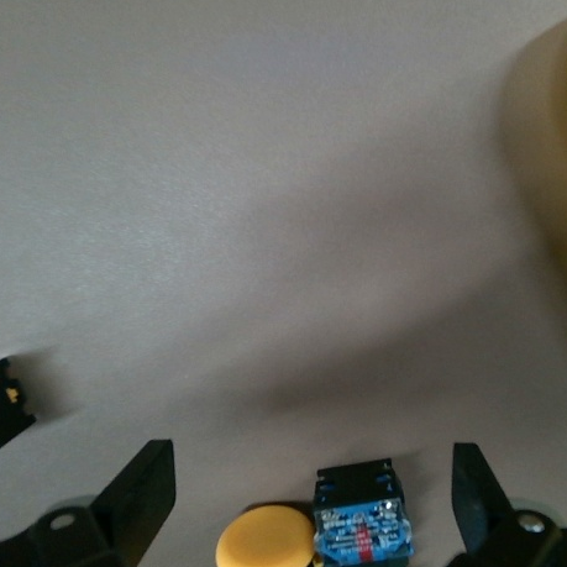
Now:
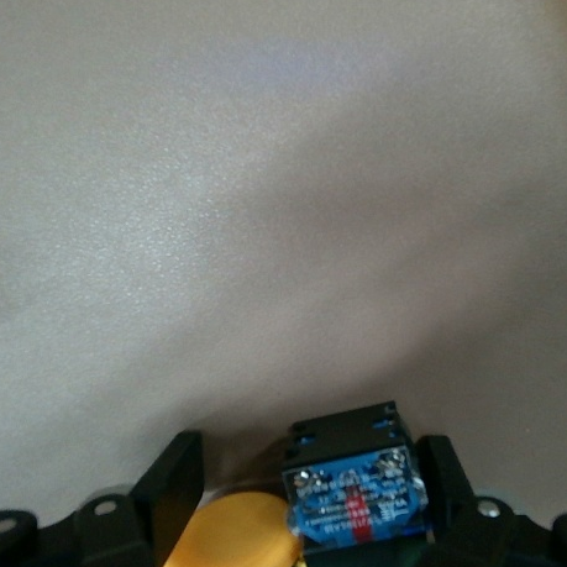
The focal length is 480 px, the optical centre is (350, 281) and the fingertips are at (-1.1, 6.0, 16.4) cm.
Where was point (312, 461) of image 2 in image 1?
[335, 505]
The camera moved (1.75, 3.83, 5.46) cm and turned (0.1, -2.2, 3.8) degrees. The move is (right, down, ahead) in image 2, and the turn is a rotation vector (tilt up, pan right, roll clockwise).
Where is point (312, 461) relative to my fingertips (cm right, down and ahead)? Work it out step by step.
Same point in image 1: (335, 505)
Lens distortion: small
Corrected for the turn = (335, 505) rotated by (-0.1, 2.2, -3.8) degrees = (368, 506)
Shift in x = 368 - 312 = 56 px
Pixels from centre = 368 - 350 = 18 px
Depth = (focal length * move right - pixels from centre * move ahead) / shift = (480 * 1.75 - 18 * 5.46) / 56 = (840 - 98.28) / 56 = 741.72 / 56 = 13.2 cm
Right of the camera = (x - centre x) * depth / focal length = (312 - 350) * 13.2 / 480 = -1.0 cm
Down from the camera = (y - centre y) * depth / focal length = (461 - 281) * 13.2 / 480 = 5.0 cm
From the fingertips = (right, down, depth) - fingertips = (-1.0, 5.0, 13.2) - (-1.1, 6.0, 16.4) = (0.1, -1.0, -3.2) cm
Between the fingers? maybe
